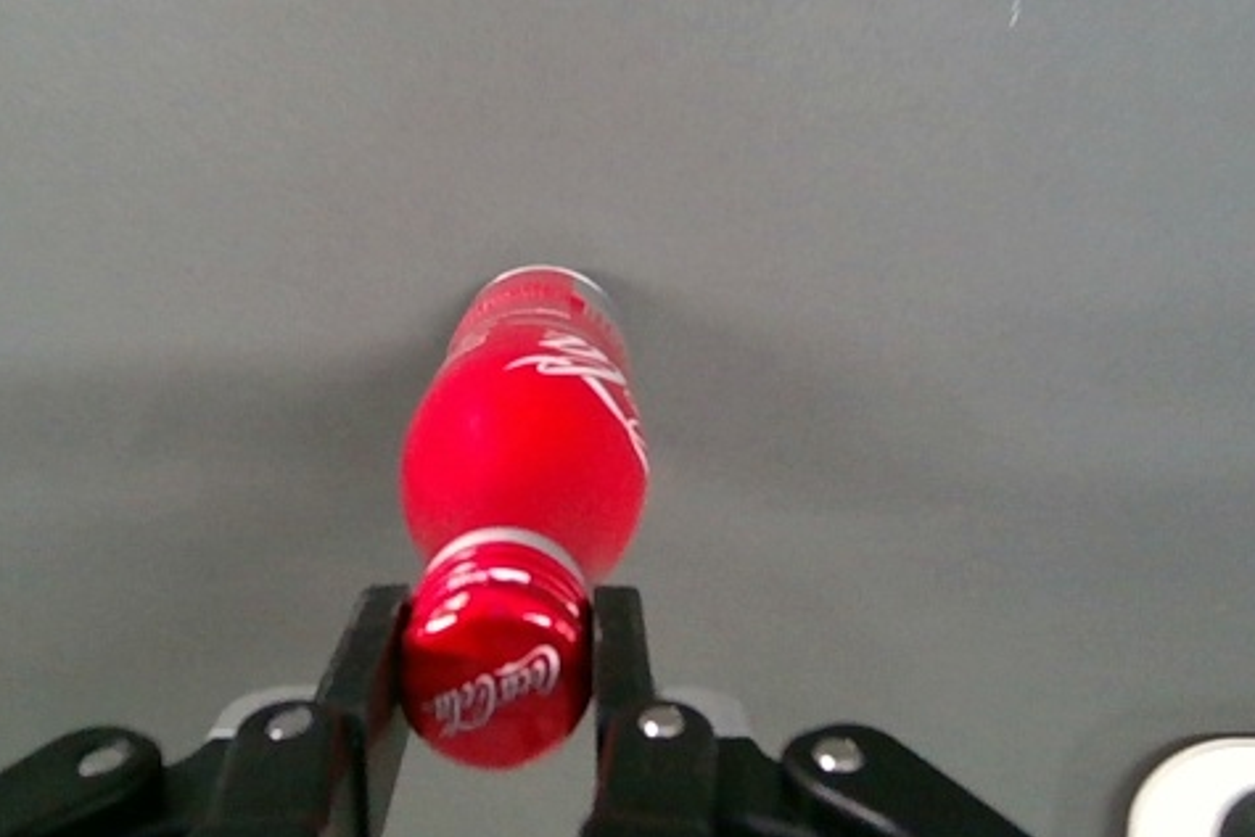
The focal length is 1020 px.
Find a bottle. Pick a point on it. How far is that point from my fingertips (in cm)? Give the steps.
Where the fingertips would meet: at (487, 644), depth ~ 15.5 cm
Bottle: at (524, 471), depth ~ 17.6 cm
Ahead = object depth - fingertip depth = 17.6 - 15.5 = 2.1 cm
Right of the fingertips ~ 0.5 cm
Down from the fingertips ~ -2.3 cm
Total distance = sqrt(ahead**2 + right**2 + down**2) = sqrt(2.1**2 + 0.5**2 + (-2.3)**2) = 3.2 cm
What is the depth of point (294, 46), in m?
0.308
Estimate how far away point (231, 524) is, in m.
0.335
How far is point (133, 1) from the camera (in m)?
0.306
